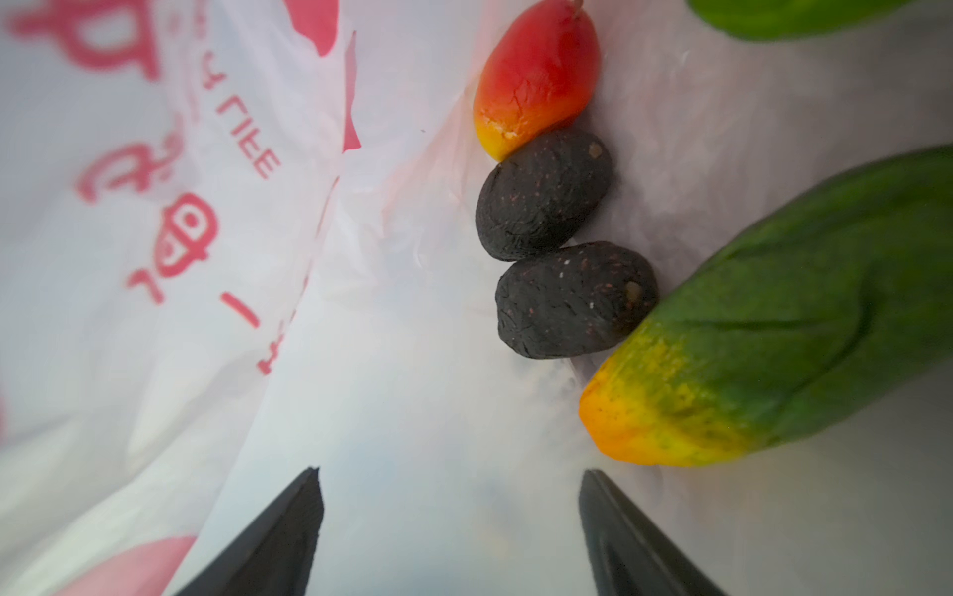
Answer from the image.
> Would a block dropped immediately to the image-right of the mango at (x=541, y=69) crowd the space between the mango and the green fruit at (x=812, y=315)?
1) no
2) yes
2) yes
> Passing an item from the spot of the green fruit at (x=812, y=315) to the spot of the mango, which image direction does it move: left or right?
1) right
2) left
2) left
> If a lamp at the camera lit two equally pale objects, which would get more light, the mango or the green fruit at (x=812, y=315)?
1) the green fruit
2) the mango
1) the green fruit
